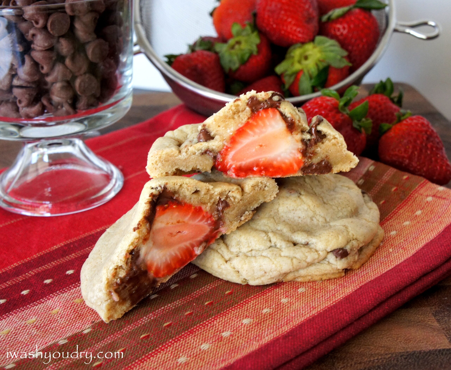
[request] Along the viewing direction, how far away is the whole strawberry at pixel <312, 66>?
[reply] 42.0 cm.
